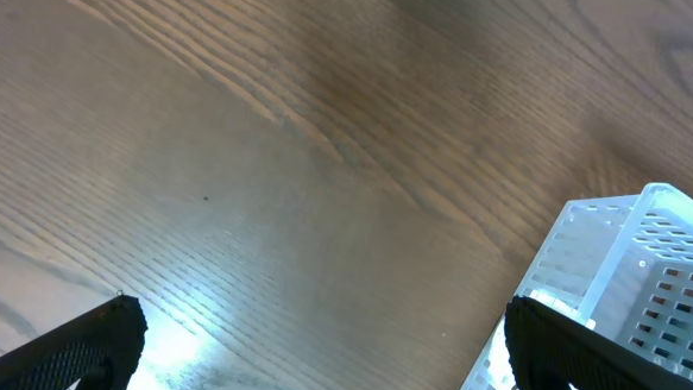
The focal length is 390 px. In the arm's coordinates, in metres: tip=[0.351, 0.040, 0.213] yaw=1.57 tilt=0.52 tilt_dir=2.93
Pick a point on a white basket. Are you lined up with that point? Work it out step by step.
White basket: at (632, 268)
Going straight down, the gripper lands at: (287, 236)
Error right in the picture: about 0.307 m
Error up in the picture: about -0.029 m
Picture right, in the arm's axes = (cos(yaw), sin(yaw)) = (cos(1.57), sin(1.57)) = (0.001, 1.000)
Picture up, in the arm's axes = (-sin(yaw), cos(yaw)) = (-1.000, 0.001)
Move = error right * picture right + error up * picture up = 0.307 * (0.001, 1.000) + (-0.029) * (-1.000, 0.001) = (0.029, 0.307) m
Target = tip + move = (0.351, 0.040) + (0.029, 0.307) = (0.380, 0.347) m
Distance to move = sqrt(0.029^2 + 0.307^2) = 0.308 m
Lined up (within 0.02 m)? 0.308 >= 0.02, so no
